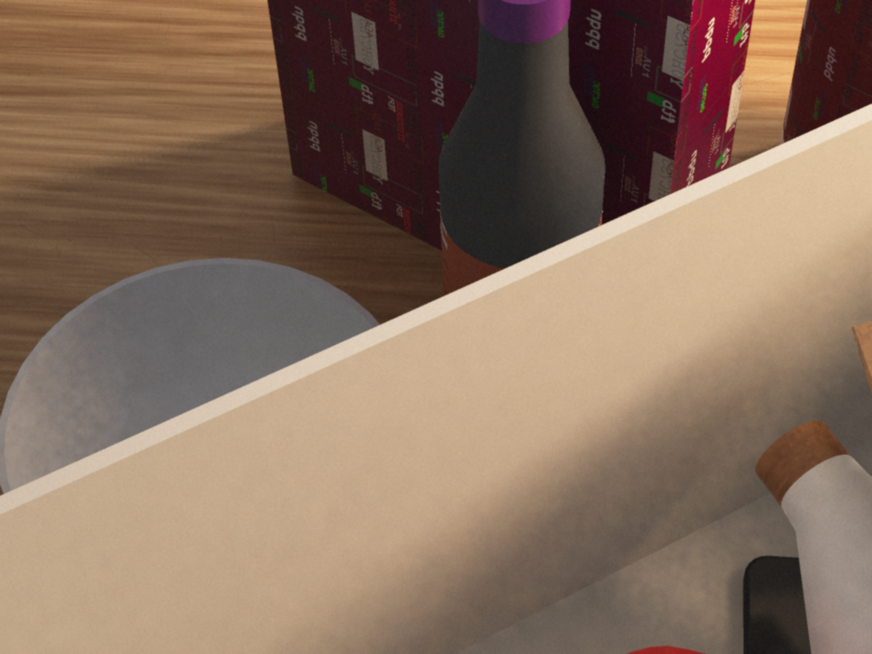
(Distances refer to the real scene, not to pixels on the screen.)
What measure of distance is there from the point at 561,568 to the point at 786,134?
0.743ft

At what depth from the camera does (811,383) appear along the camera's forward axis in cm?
65.3

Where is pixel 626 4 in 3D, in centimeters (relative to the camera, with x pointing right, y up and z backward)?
(6.5, 11.1, -60.7)

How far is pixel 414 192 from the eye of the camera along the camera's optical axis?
30.31 inches

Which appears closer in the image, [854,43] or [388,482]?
[388,482]

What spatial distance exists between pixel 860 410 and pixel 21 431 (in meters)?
0.330

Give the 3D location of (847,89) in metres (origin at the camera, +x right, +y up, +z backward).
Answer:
(0.163, 0.094, -0.700)

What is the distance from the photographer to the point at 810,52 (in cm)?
71.4

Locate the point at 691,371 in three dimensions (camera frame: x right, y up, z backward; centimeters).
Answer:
(8.6, -1.5, -59.8)

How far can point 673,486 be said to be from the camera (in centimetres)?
65.9

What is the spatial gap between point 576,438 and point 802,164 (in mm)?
122

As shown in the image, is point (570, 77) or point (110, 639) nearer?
point (110, 639)

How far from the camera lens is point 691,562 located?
27.28 inches

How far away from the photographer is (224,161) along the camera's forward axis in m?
0.827

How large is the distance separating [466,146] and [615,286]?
10.5cm

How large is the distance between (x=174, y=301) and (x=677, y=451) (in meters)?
0.227

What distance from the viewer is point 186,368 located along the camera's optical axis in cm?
74.5

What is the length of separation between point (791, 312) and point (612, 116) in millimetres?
105

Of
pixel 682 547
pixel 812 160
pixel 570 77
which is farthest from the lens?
pixel 682 547

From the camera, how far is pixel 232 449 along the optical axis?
0.495 metres

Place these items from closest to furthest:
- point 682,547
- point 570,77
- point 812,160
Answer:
point 812,160 < point 570,77 < point 682,547

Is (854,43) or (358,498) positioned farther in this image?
(854,43)

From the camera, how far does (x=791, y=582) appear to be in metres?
0.677
